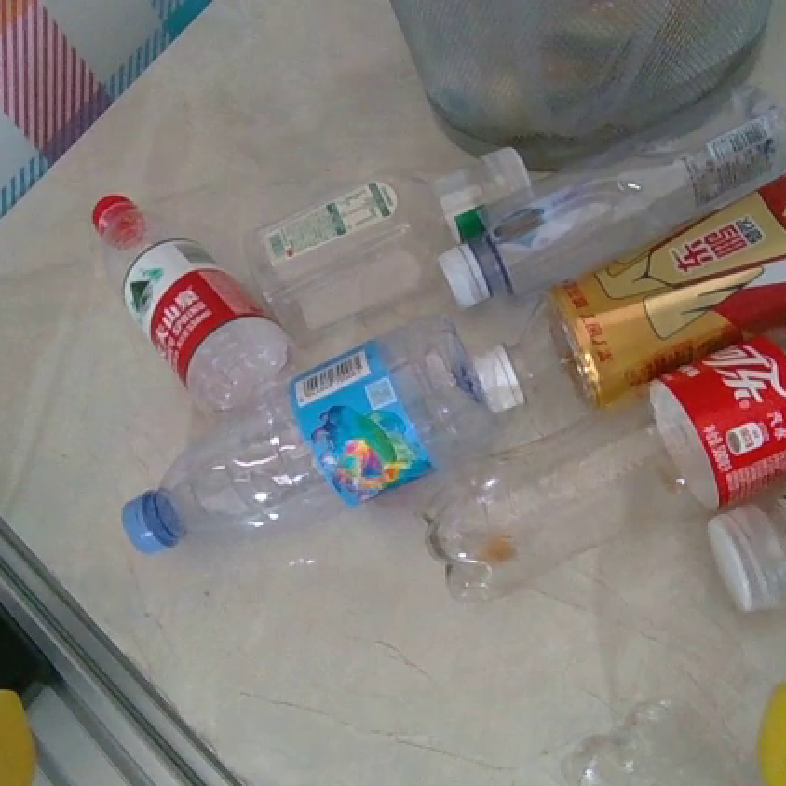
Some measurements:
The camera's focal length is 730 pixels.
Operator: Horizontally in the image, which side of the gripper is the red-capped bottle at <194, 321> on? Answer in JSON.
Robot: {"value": "left"}
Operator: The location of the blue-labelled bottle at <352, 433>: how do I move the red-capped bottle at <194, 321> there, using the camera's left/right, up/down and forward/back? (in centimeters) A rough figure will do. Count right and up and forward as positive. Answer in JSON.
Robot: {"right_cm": 9, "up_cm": -6, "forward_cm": -7}
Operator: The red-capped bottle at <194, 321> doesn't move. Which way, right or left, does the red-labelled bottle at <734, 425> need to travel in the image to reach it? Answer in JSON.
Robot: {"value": "left"}
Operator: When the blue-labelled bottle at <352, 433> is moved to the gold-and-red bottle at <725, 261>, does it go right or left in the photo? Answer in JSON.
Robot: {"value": "right"}
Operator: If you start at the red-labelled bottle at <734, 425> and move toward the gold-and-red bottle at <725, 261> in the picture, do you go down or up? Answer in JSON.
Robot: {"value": "up"}
